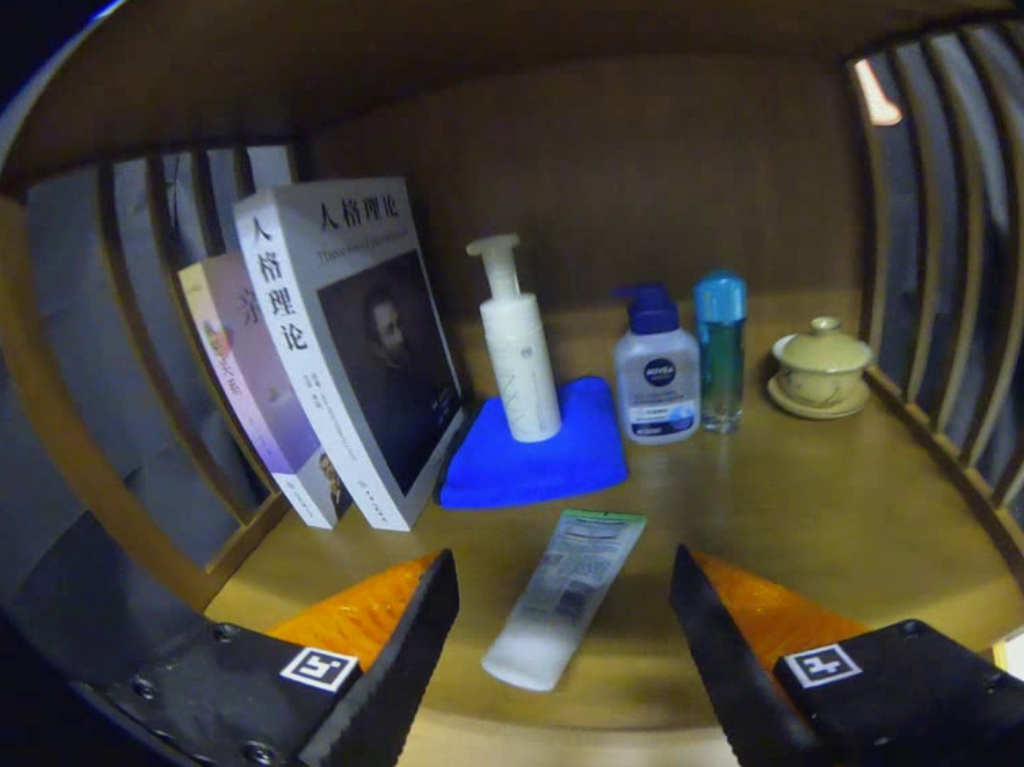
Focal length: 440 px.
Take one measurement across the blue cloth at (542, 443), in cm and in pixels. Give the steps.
True size ≈ 12.3 cm
Edge pixels: (451, 463), (618, 428)
Apparent size = √((618 − 451)² + (463 − 428)²) = 171 px
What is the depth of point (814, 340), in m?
0.29
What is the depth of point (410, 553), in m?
0.25
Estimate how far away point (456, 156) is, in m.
0.31
